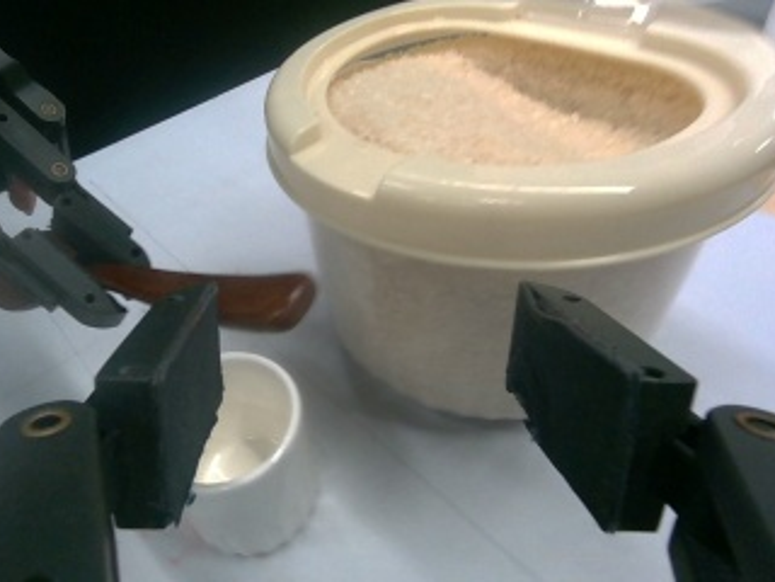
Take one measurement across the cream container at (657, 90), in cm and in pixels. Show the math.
Real size ≈ 14.2 cm
Edges: (306, 208), (754, 208)
Size in the image = 754 - 306 = 448 px
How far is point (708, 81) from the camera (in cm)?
19.0
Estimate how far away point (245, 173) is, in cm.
46.6
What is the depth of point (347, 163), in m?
0.179
